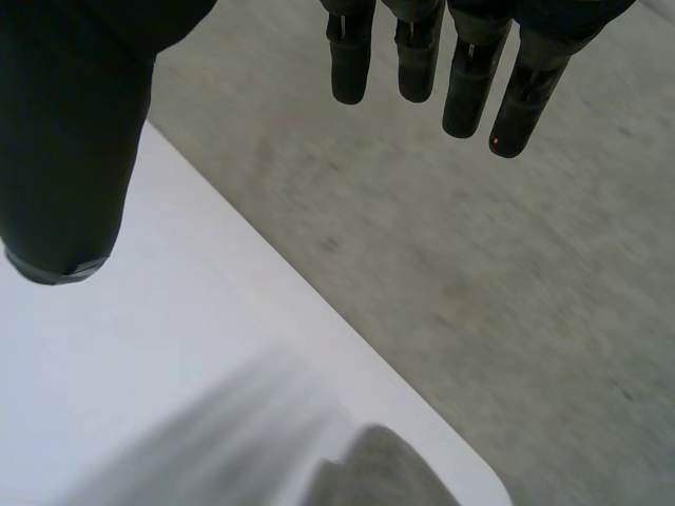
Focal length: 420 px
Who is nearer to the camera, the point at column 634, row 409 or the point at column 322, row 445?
The point at column 322, row 445
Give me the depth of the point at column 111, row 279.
Approximately 38.1 centimetres
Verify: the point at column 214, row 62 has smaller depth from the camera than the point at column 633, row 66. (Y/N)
N
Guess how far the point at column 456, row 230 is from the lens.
Approximately 58.8 centimetres
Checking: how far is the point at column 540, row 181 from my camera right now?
Approximately 54.4 centimetres
